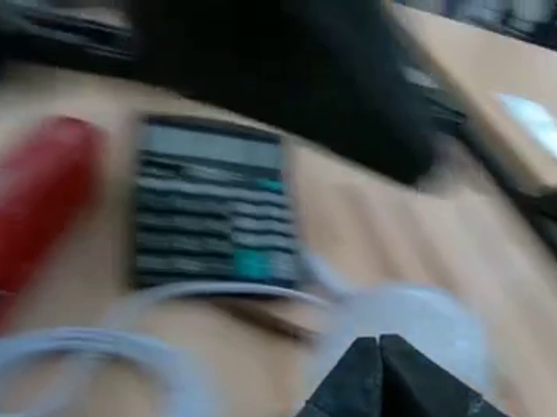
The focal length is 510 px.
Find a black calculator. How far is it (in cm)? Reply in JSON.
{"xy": [214, 217], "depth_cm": 35.2}
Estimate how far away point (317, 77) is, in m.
0.128
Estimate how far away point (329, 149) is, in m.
0.140
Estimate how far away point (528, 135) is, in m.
0.717
